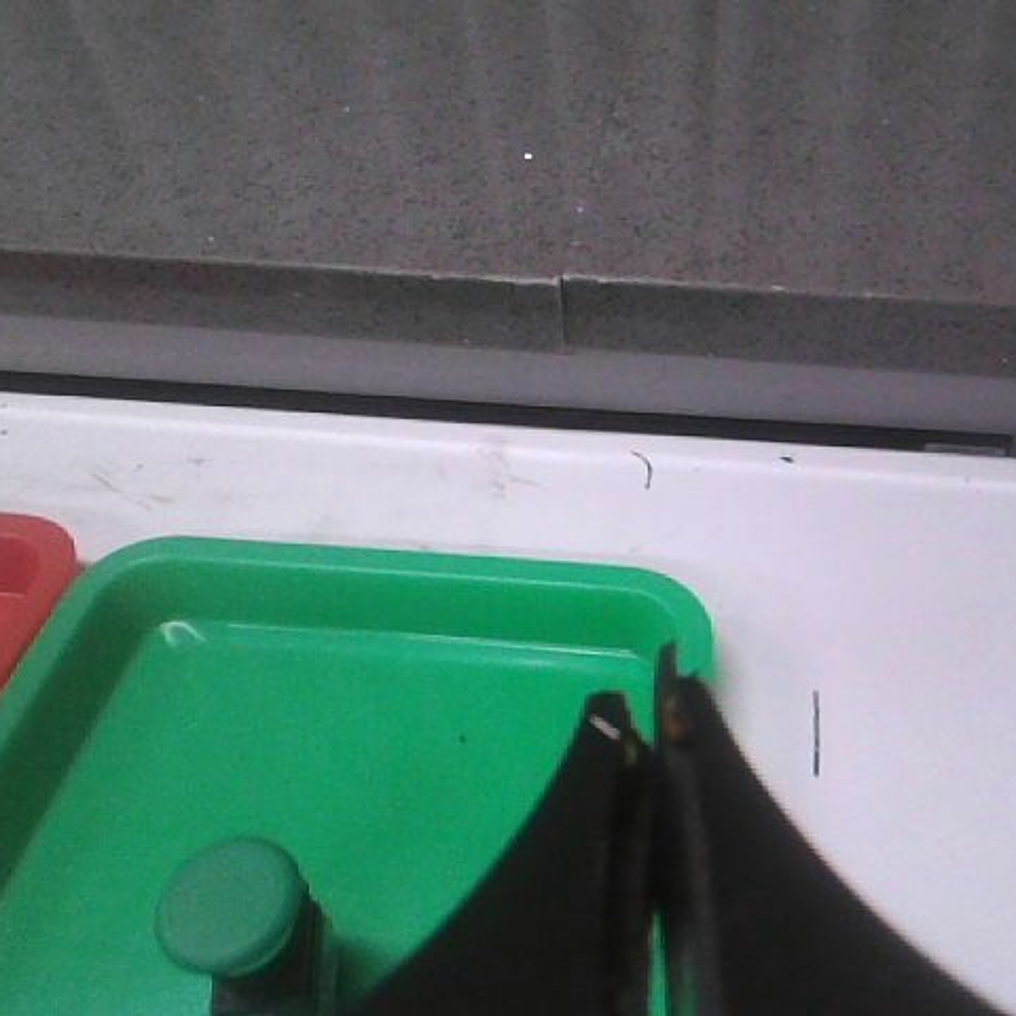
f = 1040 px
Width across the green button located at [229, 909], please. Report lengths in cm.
~3.7 centimetres.
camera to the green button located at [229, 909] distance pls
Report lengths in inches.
~10.9 inches.
